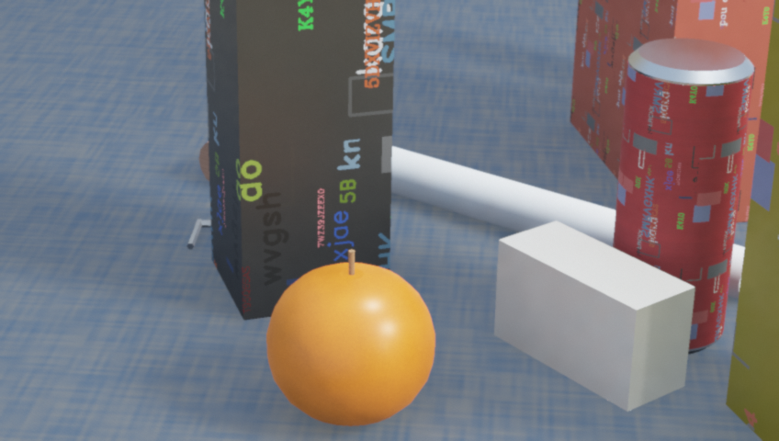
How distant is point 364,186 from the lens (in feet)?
2.389

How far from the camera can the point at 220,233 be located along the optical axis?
76.4cm

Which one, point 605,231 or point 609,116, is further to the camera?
point 609,116

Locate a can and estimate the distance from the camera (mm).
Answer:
(684, 168), 672 mm

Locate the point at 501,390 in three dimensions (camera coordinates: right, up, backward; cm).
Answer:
(4.8, -7.3, -68.3)

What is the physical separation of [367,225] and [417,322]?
0.369ft

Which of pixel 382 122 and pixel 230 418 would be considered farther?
pixel 382 122

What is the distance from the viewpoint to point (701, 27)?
31.39 inches

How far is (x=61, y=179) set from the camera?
886 mm

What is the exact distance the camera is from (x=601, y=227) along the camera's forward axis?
79.0cm

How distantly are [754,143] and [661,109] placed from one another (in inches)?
7.13

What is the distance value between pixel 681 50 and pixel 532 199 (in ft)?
0.501

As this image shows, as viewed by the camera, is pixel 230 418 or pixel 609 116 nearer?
pixel 230 418

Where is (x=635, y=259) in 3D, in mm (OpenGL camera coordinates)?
(107, -17, -693)

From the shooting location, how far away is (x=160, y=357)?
2.308 feet

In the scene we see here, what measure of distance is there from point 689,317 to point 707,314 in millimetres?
34

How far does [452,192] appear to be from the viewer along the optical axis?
838 mm

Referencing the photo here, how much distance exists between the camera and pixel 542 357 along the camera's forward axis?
0.705 m
